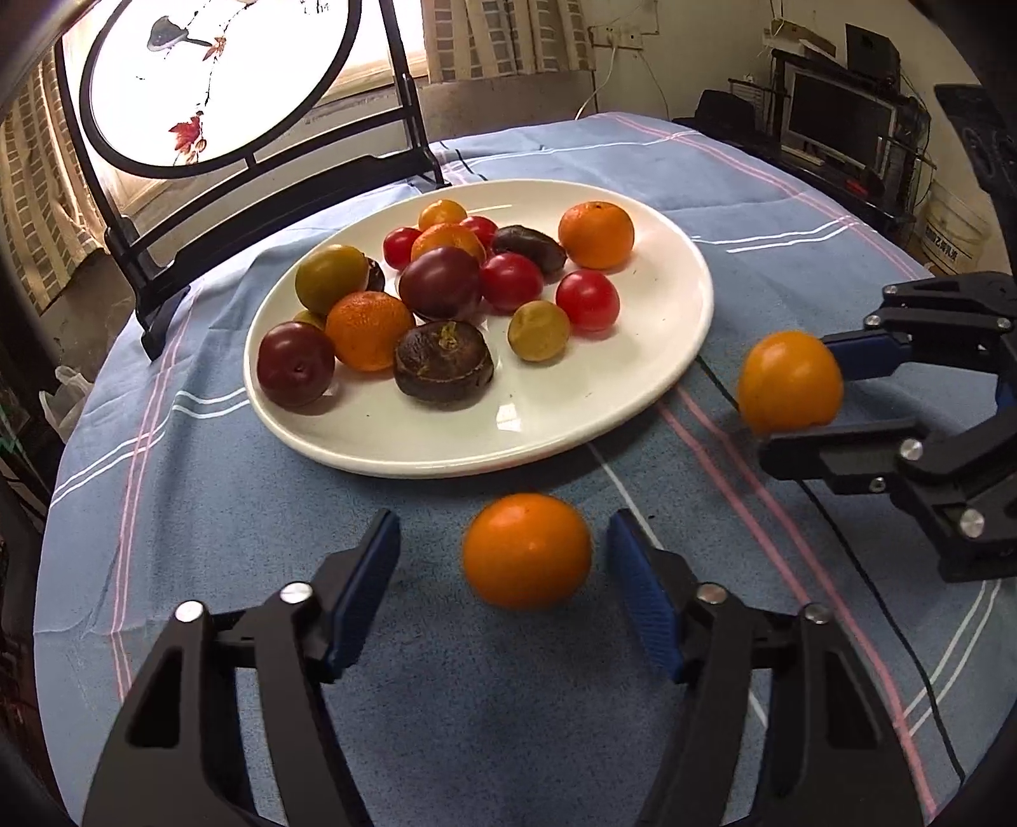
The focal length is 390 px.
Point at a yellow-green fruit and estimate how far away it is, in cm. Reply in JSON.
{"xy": [334, 271], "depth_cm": 17.4}
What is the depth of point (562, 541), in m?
0.102
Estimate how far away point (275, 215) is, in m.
0.314
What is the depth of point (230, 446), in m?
0.179
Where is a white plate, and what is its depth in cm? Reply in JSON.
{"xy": [534, 411], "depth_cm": 16.0}
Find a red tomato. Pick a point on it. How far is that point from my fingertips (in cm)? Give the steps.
Where the fingertips would meet: pixel (502, 520), depth ≈ 13.1 cm
Red tomato: pixel (588, 297), depth ≈ 16.9 cm
Forward = object depth − fingertip depth = 16.9 − 13.1 = 3.8 cm
Right of the fingertips ≈ 3.9 cm
Down from the fingertips ≈ -9.0 cm
Distance = √(forward² + right² + down²) = √(3.8² + 3.9² + (-9.0)²) = 10.5 cm
